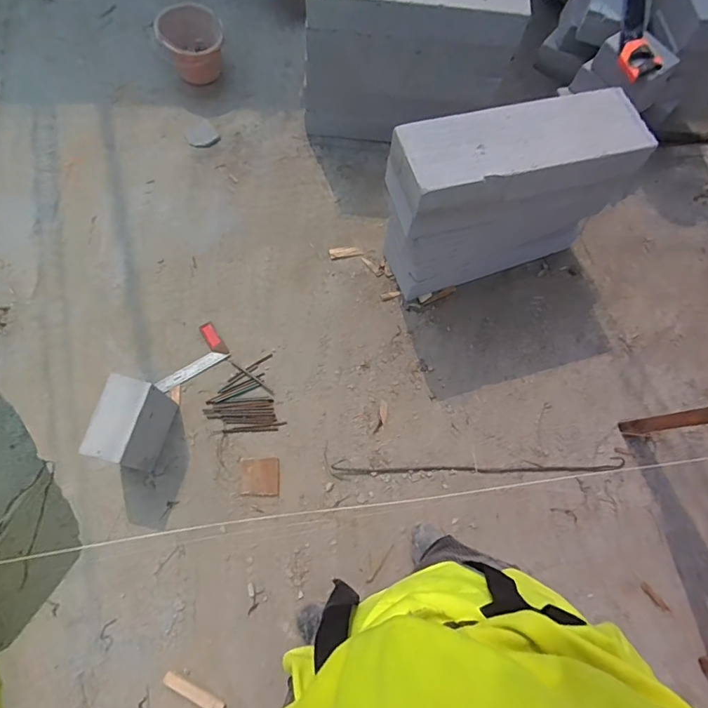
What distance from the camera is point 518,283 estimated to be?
5.083 ft

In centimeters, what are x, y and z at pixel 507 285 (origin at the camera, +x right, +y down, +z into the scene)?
(49.7, -22.2, 154.4)

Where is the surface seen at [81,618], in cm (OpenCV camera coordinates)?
(-67.9, 65.8, 120.1)

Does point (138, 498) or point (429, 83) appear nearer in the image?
point (138, 498)

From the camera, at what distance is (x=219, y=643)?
3.902 feet

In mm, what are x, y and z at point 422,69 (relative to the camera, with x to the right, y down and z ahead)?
(206, -862, 1450)

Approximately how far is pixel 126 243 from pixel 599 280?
1538 millimetres

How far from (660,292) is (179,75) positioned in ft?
5.92

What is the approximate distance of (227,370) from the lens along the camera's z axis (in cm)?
143.1

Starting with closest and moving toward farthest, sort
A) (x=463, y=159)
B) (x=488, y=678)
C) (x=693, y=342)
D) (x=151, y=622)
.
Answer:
(x=488, y=678)
(x=463, y=159)
(x=151, y=622)
(x=693, y=342)

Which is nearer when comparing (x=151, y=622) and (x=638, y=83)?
(x=151, y=622)

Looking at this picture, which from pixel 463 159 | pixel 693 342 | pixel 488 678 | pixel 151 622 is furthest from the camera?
pixel 693 342

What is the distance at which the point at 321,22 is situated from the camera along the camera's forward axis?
1382 millimetres

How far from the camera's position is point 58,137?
1.69m

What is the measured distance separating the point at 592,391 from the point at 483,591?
1168 mm

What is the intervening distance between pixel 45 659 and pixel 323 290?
1204 mm

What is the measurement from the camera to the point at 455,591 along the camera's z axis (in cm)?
42.2

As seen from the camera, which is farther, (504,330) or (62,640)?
(504,330)

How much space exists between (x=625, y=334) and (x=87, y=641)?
1.71m

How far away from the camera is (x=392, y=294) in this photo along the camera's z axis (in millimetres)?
1530

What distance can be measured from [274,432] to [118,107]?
1380mm

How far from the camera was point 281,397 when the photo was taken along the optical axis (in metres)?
1.41

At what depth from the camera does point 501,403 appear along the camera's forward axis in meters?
1.41
